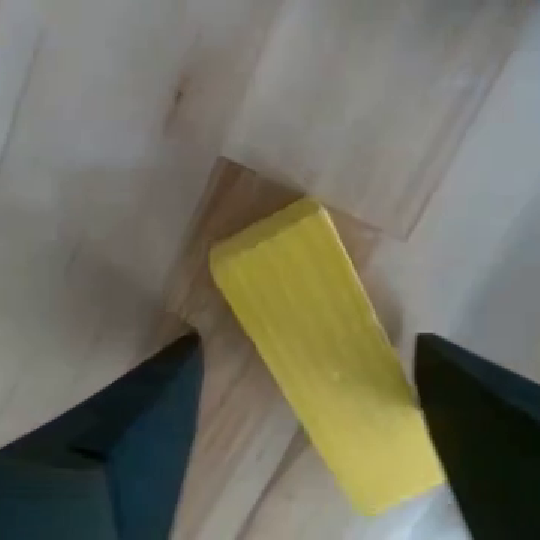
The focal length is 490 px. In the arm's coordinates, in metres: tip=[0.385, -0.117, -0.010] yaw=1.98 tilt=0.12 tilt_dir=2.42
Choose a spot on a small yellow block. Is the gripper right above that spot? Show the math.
Small yellow block: pixel (330, 353)
Going straight down, the gripper lands at: (313, 354)
Gap right in the image ≈ 0.000 m
Gap up in the image ≈ 0.009 m
Image right, in the arm's axes = (cos(yaw), sin(yaw)) = (cos(1.98), sin(1.98)) = (-0.398, 0.917)
Image up, in the arm's axes = (-sin(yaw), cos(yaw)) = (-0.917, -0.398)
Move = gap right × image right + gap up × image up = 0.000 × (-0.398, 0.917) + 0.009 × (-0.917, -0.398) = (-0.008, -0.004) m
New position = tip + move = (0.385, -0.117) + (-0.008, -0.004) = (0.377, -0.121) m
Length of the move = √((-0.008)² + (-0.004)²) = 0.009 m
Lined up (within 0.02 m)? 0.009 < 0.02, so yes
